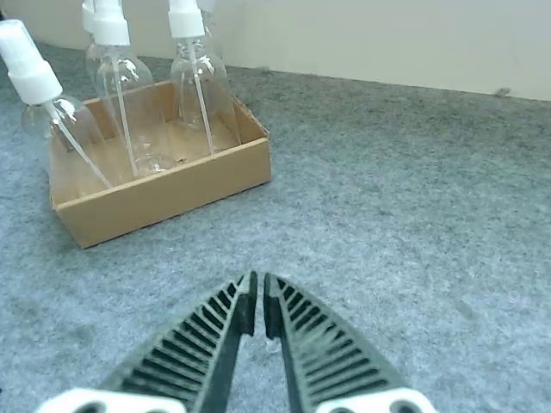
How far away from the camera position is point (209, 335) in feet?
0.312

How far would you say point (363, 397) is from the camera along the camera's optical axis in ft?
0.245

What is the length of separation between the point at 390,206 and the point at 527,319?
4.35 inches

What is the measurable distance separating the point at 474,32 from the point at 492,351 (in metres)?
0.300

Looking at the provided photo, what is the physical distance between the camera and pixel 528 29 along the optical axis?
349 mm

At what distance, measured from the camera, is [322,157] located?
0.338 meters

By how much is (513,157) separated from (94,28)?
0.332 m

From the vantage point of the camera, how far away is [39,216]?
1.006 ft

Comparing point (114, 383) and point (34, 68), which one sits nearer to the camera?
point (114, 383)

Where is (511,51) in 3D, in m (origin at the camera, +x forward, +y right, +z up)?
(0.365, 0.212, 0.146)

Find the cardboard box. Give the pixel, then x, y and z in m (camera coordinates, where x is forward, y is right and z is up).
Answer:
(163, 200), at (0.279, -0.088, 0.005)

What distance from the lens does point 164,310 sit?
0.234 m

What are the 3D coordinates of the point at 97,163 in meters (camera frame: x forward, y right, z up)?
(0.267, -0.128, 0.030)

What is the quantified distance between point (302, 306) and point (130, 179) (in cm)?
26.4

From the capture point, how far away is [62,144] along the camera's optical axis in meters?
0.243

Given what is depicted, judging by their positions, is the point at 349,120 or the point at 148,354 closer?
the point at 148,354

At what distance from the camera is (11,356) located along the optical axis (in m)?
0.218

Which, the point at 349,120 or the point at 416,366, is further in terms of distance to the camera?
the point at 349,120
